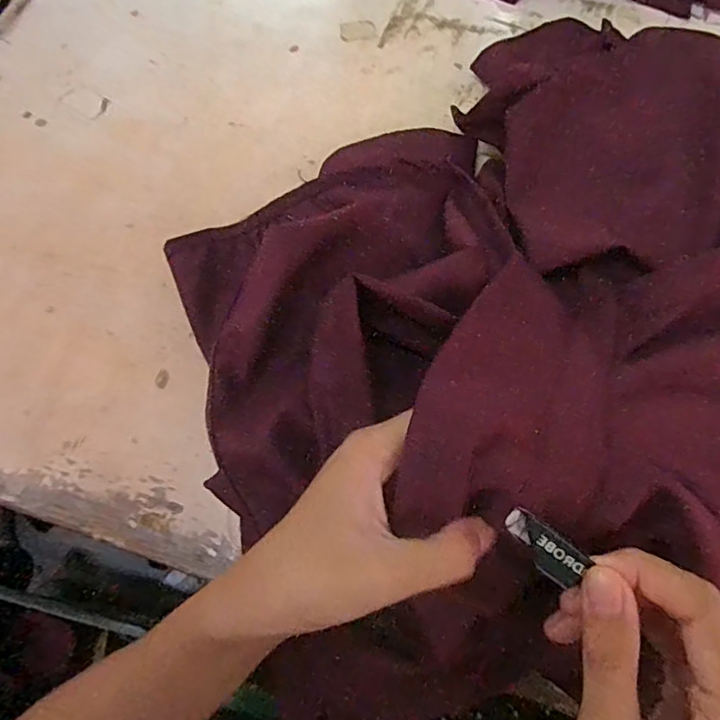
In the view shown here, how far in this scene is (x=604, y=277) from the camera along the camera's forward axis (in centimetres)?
30.5

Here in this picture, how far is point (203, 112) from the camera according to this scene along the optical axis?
0.451 meters

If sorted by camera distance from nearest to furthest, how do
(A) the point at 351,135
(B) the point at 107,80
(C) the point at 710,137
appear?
1. (C) the point at 710,137
2. (A) the point at 351,135
3. (B) the point at 107,80

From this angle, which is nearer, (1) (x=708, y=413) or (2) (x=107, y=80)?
(1) (x=708, y=413)

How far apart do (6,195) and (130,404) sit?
8.56 inches

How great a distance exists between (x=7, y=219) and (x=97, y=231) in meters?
0.070

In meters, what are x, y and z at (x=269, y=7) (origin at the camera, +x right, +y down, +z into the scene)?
(-0.084, -0.334, 0.502)

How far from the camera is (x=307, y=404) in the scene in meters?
0.265

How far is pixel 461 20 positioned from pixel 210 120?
242 millimetres

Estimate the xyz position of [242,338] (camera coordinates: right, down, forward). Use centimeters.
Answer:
(-6.0, -1.1, 28.3)

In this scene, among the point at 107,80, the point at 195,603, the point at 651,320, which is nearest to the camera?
the point at 195,603

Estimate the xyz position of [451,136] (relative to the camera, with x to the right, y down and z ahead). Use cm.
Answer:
(6.9, -16.6, 38.6)

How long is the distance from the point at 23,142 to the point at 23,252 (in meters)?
0.108

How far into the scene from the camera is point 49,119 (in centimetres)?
45.8

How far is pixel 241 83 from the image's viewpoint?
0.464 metres

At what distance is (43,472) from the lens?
33.9 centimetres

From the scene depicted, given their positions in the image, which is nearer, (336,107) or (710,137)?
(710,137)

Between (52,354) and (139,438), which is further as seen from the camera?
(52,354)

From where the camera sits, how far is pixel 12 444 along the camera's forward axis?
350mm

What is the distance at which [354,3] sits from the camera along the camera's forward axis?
48.8cm

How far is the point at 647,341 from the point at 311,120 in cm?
31.5

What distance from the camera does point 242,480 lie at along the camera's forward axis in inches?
10.57
